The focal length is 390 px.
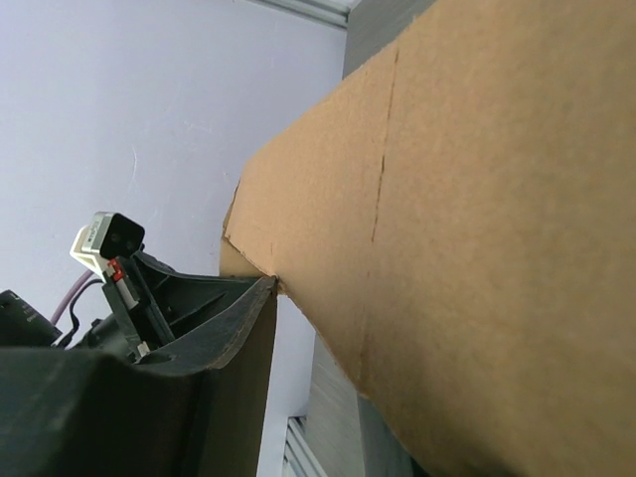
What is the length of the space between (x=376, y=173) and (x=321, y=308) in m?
0.042

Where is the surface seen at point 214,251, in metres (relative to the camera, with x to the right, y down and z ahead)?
(-0.173, 0.023, 0.637)

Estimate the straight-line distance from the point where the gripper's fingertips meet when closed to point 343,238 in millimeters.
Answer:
59

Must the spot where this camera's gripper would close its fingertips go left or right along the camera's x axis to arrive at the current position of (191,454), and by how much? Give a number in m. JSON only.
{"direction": "left", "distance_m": 0.018}

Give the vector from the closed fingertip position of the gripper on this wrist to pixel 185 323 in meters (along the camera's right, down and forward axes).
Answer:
(-0.096, 0.045, 0.136)

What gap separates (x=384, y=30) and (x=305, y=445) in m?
0.633

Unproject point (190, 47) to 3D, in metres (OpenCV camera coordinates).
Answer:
(-0.201, -0.296, 0.600)

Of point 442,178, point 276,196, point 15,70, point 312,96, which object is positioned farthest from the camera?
point 312,96

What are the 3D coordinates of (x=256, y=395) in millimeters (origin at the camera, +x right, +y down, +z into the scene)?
(-17, 43, 106)

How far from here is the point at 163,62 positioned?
587 millimetres

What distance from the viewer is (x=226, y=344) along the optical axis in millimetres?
82

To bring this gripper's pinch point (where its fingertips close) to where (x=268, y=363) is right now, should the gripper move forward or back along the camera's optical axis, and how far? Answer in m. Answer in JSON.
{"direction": "back", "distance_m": 0.022}

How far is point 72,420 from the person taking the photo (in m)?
0.033

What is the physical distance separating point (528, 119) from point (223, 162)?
62.2 cm

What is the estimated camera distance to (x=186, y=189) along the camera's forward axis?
2.014 feet

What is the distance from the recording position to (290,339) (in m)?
0.698

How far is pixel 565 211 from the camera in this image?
0.140 feet

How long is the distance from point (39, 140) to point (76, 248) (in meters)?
0.314

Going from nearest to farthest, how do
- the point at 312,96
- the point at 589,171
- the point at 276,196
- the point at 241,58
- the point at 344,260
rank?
1. the point at 589,171
2. the point at 344,260
3. the point at 276,196
4. the point at 241,58
5. the point at 312,96

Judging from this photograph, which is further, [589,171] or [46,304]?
[46,304]

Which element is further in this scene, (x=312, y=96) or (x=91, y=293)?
(x=312, y=96)

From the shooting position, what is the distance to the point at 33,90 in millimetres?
528

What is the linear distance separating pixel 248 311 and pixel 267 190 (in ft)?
0.252

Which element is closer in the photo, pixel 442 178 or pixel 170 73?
pixel 442 178

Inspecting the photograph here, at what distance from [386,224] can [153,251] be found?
1.941ft

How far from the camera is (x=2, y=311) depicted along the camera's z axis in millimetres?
272

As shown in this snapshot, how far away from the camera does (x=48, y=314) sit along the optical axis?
0.552 meters
